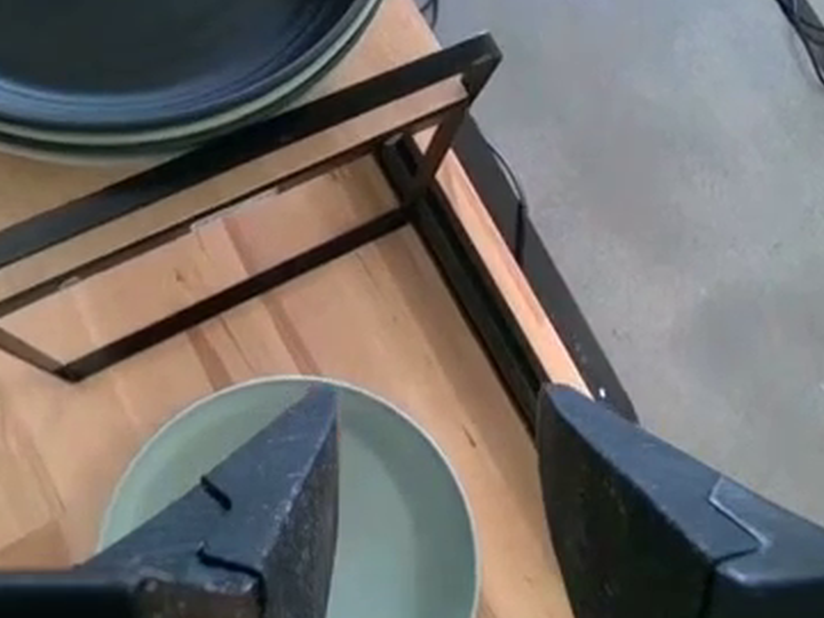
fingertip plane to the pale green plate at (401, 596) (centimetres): 21.1
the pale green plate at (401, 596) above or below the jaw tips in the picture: below
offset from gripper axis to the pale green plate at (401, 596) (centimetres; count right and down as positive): 0.3, 22.8
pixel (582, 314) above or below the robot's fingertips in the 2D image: above
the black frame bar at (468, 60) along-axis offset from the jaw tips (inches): 7.2
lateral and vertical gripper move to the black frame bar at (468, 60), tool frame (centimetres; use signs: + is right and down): 2.3, -4.0
